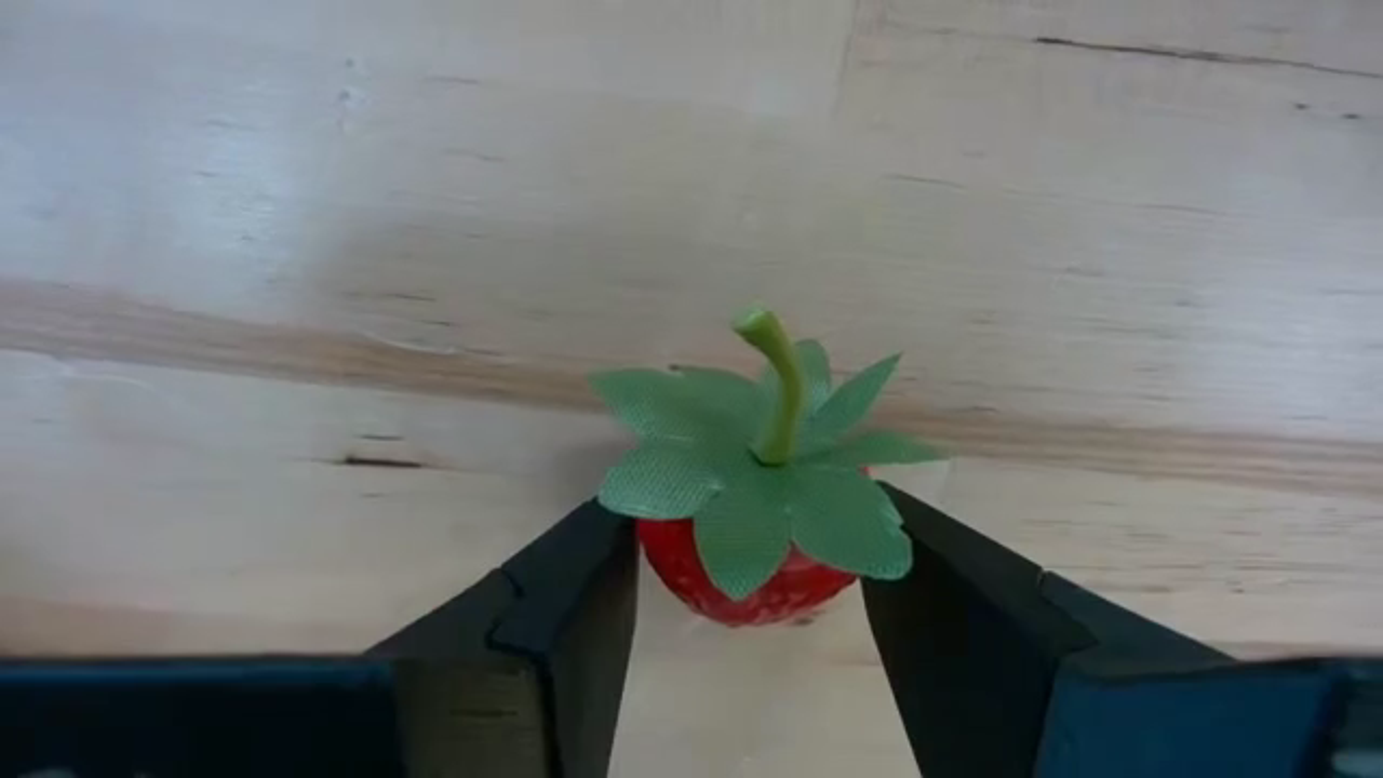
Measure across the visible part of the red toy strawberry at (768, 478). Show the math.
Physical size ~ 3.4 cm
Endpoints: (726, 373), (820, 603)
Size in the image = sqrt((820 - 726)**2 + (603 - 373)**2) = 248 px
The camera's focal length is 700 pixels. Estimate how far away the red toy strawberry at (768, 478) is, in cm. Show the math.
Depth = focal length * physical size / size in the image = 700 * 3.4 / 248 = 9.6 cm
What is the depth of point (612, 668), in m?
0.086
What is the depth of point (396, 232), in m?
0.094
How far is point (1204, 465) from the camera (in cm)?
11.6
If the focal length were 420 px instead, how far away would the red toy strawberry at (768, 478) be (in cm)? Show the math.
Depth = focal length * physical size / size in the image = 420 * 3.4 / 248 = 5.8 cm
